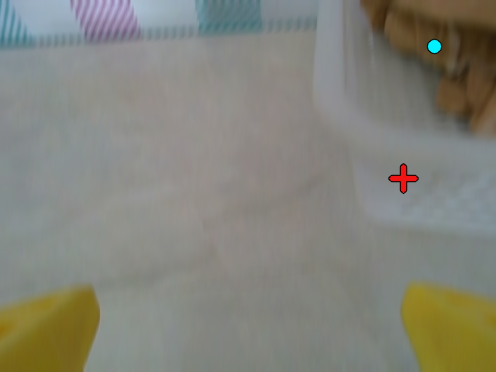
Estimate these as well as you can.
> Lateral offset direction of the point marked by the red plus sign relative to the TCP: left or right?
right
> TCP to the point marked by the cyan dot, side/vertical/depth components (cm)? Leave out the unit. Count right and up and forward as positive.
[16.0, 6.6, 21.8]
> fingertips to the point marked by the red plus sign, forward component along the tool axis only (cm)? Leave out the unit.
6.8
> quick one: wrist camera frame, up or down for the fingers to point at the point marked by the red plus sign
up
